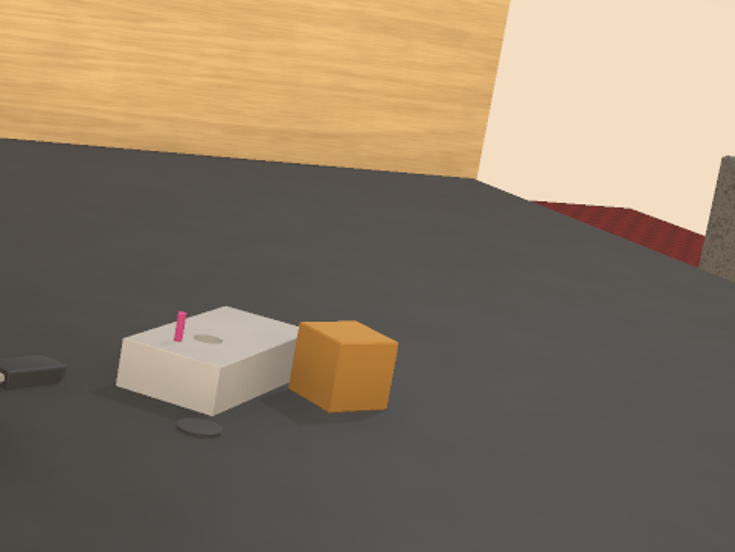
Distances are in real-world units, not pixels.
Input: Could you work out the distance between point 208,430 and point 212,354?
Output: 51mm
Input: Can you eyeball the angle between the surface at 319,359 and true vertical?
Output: 0 degrees
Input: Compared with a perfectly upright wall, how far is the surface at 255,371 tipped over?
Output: 0 degrees
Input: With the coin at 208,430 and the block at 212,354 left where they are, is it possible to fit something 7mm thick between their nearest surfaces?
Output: yes
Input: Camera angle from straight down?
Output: 78 degrees
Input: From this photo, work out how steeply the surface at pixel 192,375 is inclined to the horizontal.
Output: 90 degrees
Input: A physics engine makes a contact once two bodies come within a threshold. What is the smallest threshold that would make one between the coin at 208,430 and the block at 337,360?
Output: 71mm
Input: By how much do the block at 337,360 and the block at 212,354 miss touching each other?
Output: 5mm
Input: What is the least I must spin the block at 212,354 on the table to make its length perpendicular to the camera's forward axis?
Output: 67 degrees
